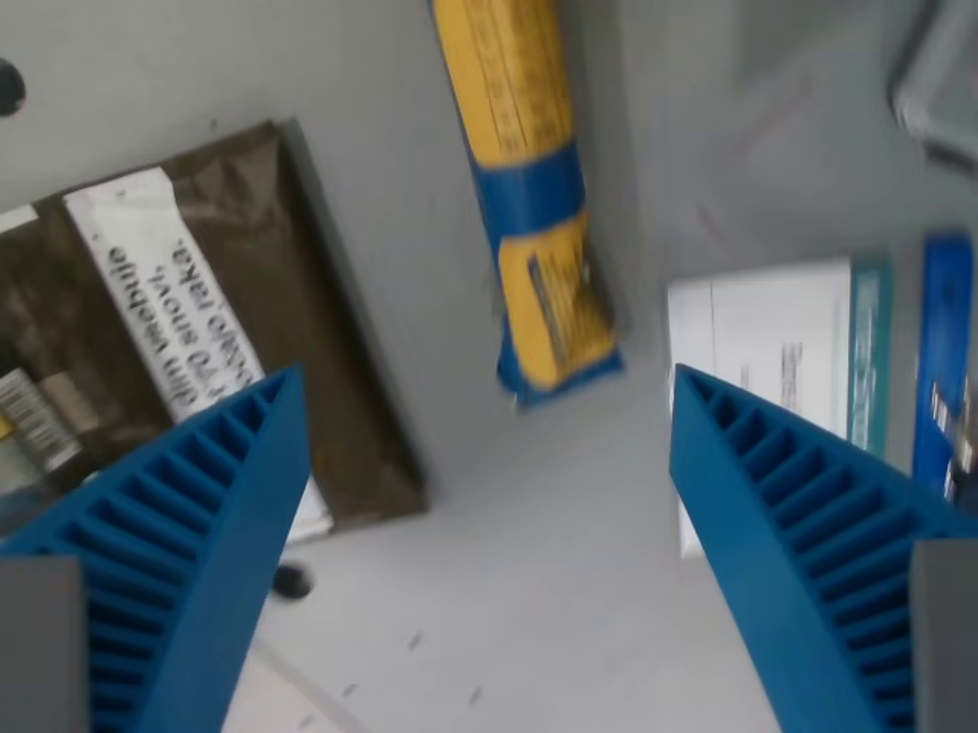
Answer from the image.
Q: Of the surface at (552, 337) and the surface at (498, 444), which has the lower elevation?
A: The surface at (498, 444).
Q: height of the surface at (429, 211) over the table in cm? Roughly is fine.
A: Roughly 0 cm.
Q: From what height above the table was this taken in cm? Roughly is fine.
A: Roughly 30 cm.
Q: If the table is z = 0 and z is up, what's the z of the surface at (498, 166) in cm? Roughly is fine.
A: Roughly 3 cm.
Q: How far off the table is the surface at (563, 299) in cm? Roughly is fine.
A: Roughly 3 cm.
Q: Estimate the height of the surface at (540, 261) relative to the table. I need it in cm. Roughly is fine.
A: Roughly 3 cm.
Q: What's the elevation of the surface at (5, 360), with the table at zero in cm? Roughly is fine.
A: Roughly 2 cm.
